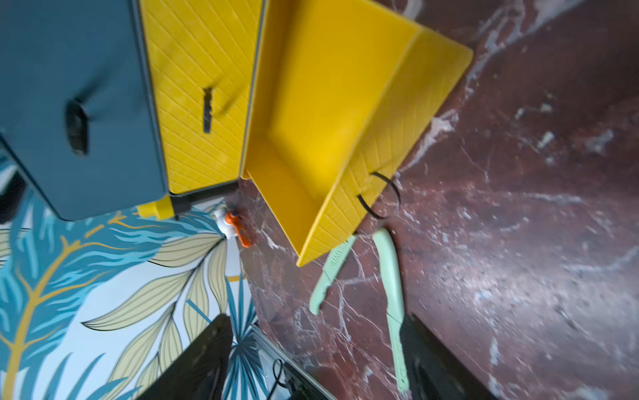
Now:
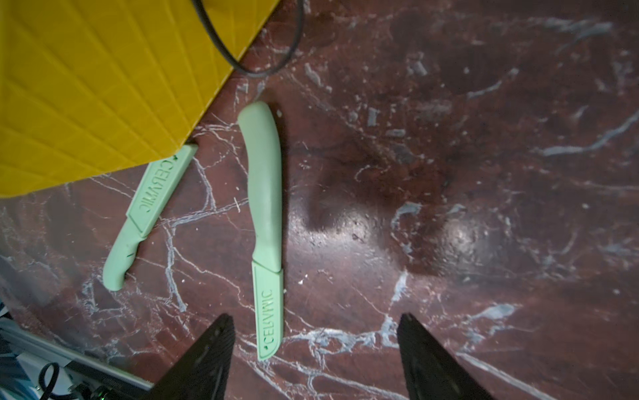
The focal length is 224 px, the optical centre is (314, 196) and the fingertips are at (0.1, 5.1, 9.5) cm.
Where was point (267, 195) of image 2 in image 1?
[392, 277]
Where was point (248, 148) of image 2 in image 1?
[378, 251]
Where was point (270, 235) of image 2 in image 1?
[396, 300]
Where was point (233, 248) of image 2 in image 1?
[376, 304]
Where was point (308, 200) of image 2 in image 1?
[416, 279]
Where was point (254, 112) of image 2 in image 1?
[379, 234]
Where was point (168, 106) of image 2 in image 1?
[344, 222]
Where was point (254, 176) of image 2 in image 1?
[383, 265]
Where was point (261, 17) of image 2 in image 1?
[379, 191]
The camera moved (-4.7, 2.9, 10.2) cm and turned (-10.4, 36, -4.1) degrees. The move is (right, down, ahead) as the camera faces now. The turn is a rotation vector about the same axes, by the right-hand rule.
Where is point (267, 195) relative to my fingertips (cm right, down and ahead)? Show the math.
In image 1: (392, 277)
Lens distortion: small, but non-square pixels can throw off triangulation
Estimated depth ~ 11.6 cm
Right of the camera = (x - centre x) * depth / focal length = (267 - 314) * 11.6 / 224 = -2.4 cm
Down from the camera = (y - centre y) * depth / focal length = (195 - 196) * 11.6 / 224 = -0.1 cm
Offset = (right, down, depth) - fingertips = (-2.4, -0.1, 11.6) - (0.1, 5.1, 9.5) = (-2.5, -5.2, 2.1) cm
Between the fingers? no
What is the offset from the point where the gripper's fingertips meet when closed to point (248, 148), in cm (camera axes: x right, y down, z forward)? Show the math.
In image 1: (378, 251)
Lens distortion: small, but non-square pixels can throw off triangulation
Estimated depth ~ 11.1 cm
Right of the camera ~ -3.3 cm
Down from the camera ~ -2.2 cm
Offset = (right, down, depth) - fingertips = (-3.3, -2.2, 11.1) - (0.1, 5.1, 9.5) = (-3.4, -7.3, 1.6) cm
Between the fingers? no
